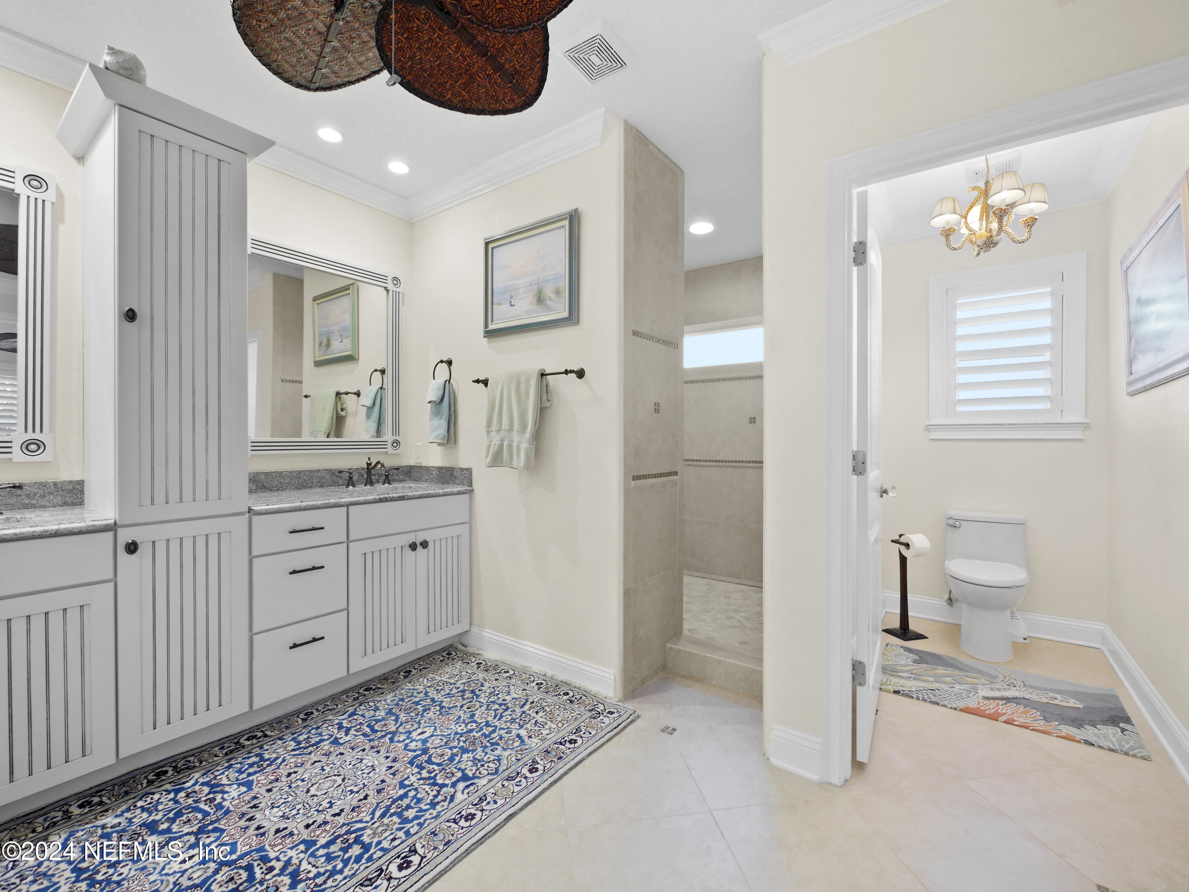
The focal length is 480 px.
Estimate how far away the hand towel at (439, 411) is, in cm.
270.5
